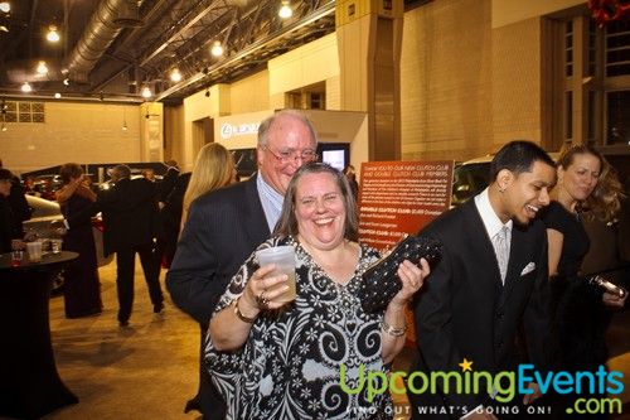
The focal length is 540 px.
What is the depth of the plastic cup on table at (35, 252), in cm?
374.2
